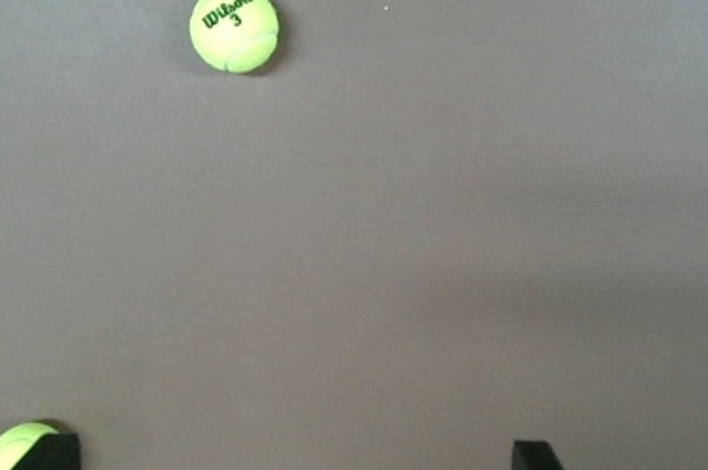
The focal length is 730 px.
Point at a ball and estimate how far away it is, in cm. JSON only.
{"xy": [234, 19], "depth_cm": 55.0}
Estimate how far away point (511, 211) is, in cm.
62.9
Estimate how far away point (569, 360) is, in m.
0.649
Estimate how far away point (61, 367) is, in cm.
65.6
